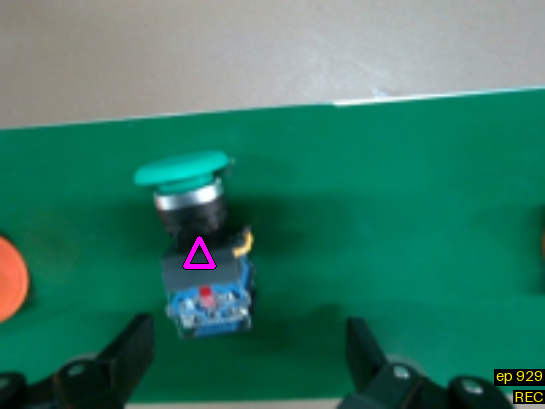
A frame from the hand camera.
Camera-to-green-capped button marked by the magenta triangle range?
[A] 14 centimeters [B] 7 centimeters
A
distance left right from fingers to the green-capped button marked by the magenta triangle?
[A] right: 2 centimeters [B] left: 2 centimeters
B
